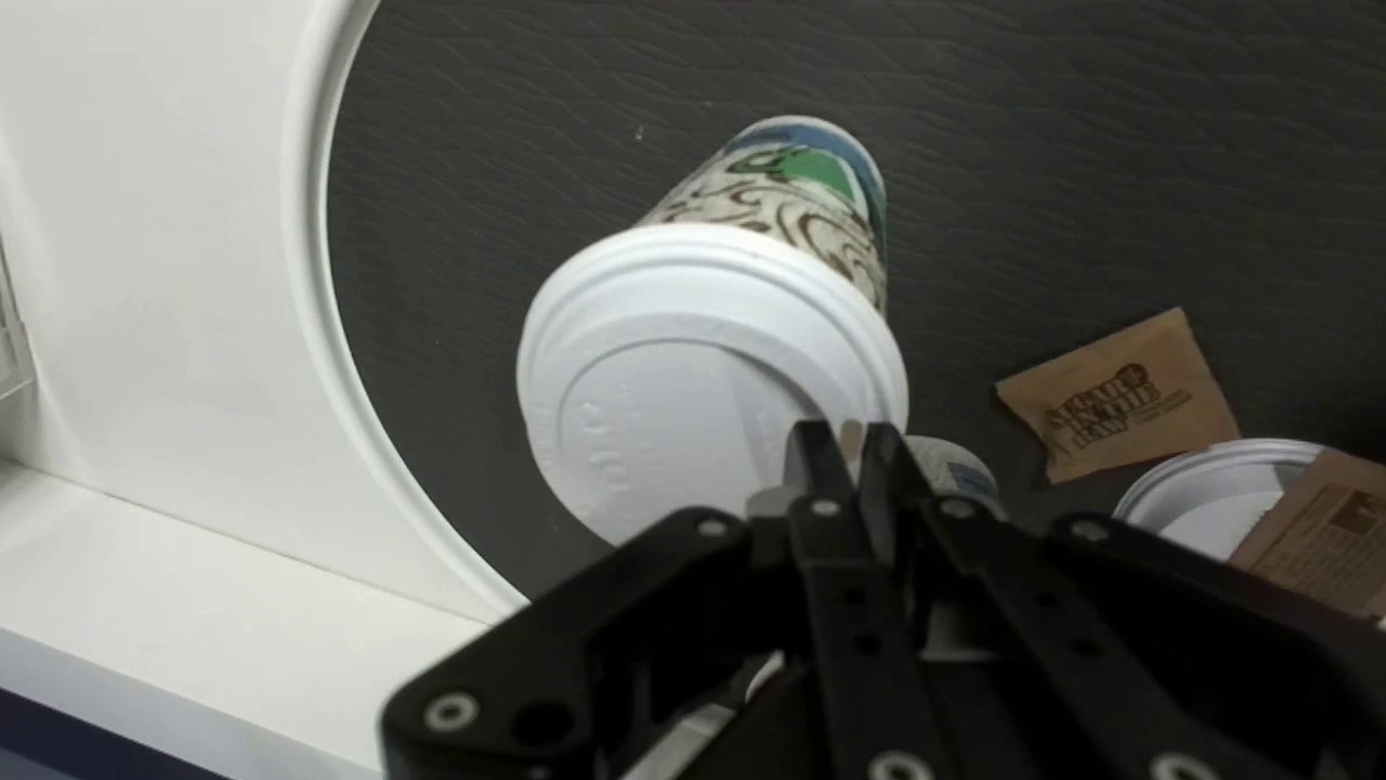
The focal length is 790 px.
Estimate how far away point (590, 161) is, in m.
0.282
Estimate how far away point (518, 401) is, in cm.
35.8
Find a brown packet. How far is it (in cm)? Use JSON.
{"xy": [1119, 404], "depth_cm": 26.2}
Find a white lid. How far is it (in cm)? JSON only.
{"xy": [700, 342], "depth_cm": 16.1}
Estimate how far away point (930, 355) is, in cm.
28.1
